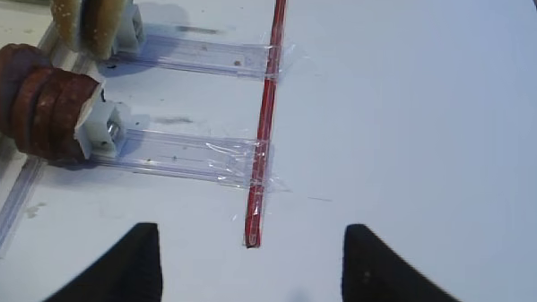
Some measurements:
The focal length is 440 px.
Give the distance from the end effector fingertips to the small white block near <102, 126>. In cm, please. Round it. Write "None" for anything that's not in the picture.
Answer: 21
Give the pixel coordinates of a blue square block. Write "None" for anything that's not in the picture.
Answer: None
